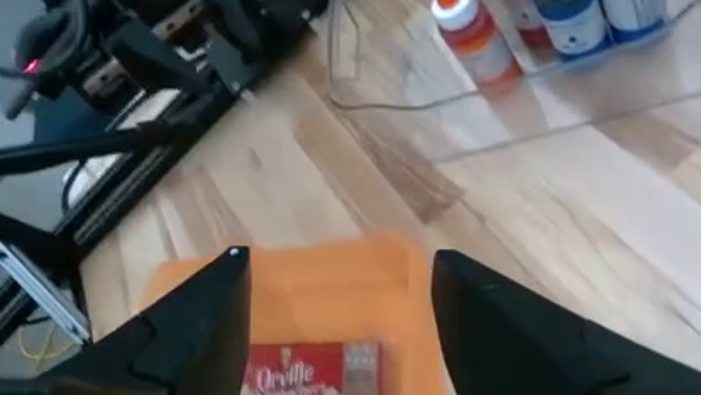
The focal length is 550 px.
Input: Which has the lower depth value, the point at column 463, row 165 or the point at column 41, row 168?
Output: the point at column 463, row 165
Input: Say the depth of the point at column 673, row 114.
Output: 37.4 centimeters
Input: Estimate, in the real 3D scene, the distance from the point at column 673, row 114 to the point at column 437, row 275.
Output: 33.6 centimeters
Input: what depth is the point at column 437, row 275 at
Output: 10.5 centimeters
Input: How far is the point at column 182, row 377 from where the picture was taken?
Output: 6.3 centimeters
